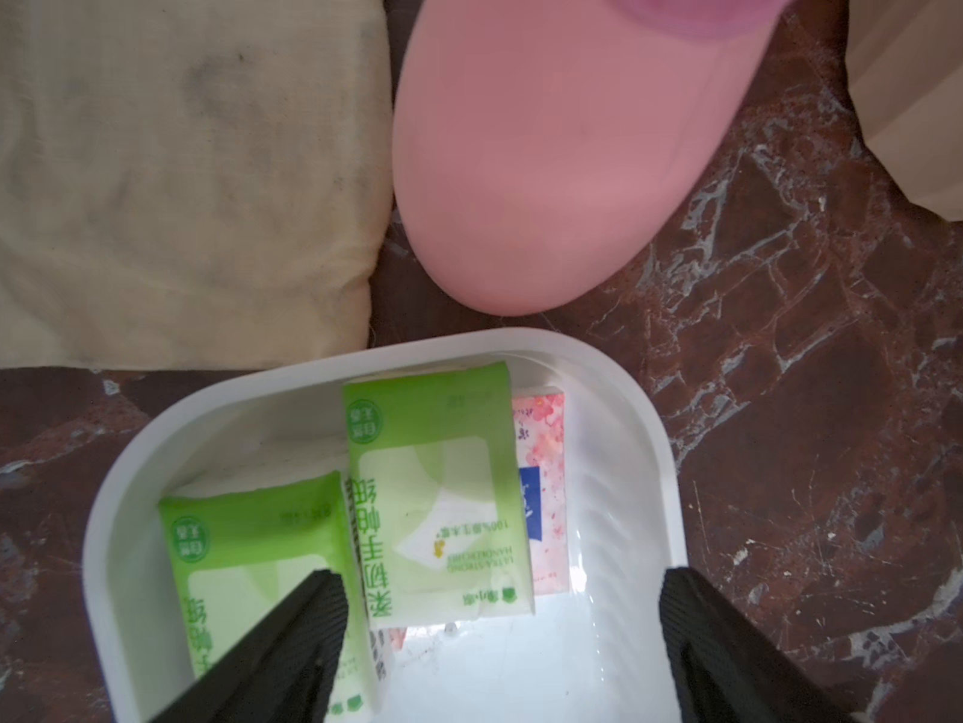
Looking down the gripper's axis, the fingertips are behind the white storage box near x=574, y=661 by 1.9in.
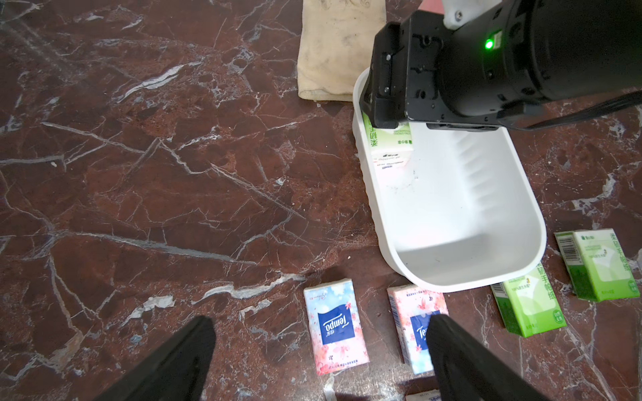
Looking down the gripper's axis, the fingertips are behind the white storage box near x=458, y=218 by 7.2in.
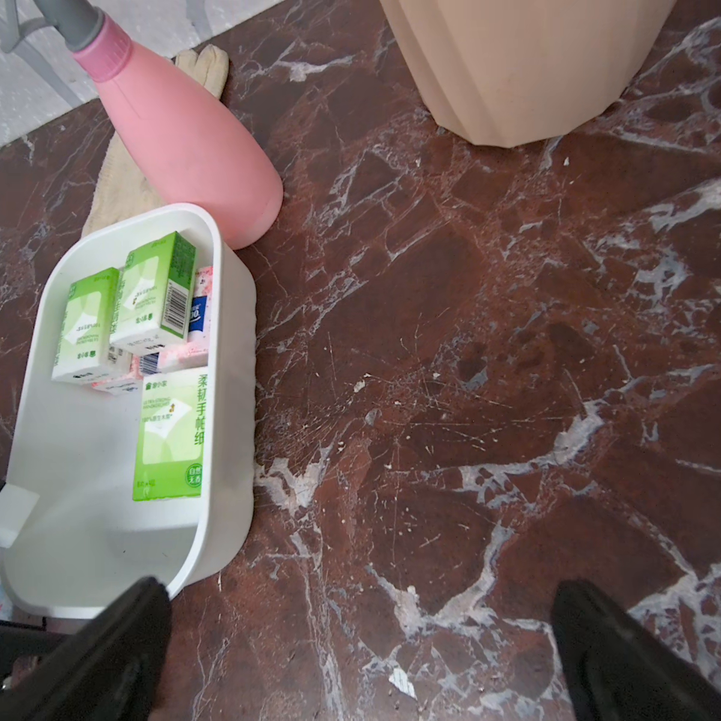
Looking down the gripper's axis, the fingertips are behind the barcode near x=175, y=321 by 7.9in.
